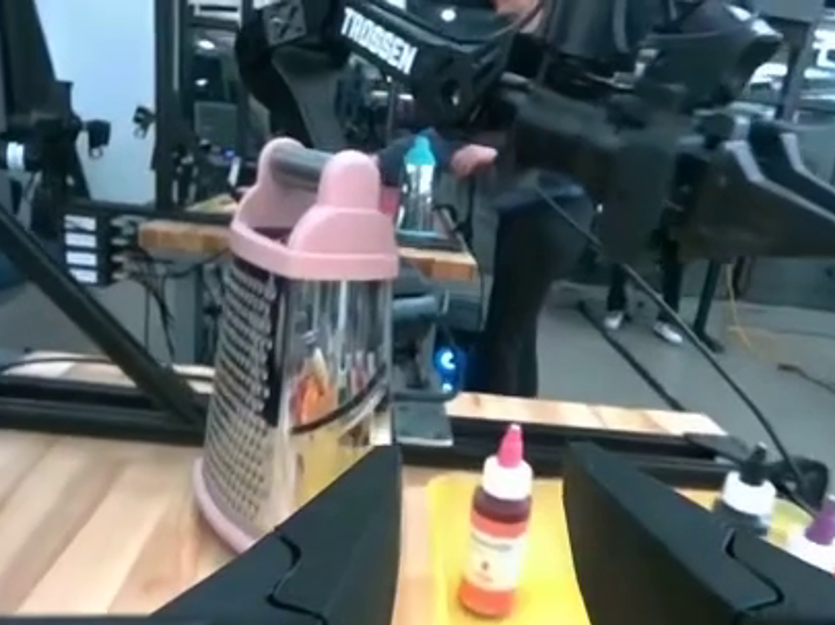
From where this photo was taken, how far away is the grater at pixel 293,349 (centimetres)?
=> 39.2 cm
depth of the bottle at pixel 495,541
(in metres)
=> 0.387 m
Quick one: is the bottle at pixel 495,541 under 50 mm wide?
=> Yes
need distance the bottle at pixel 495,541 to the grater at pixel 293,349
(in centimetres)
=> 16.2 cm
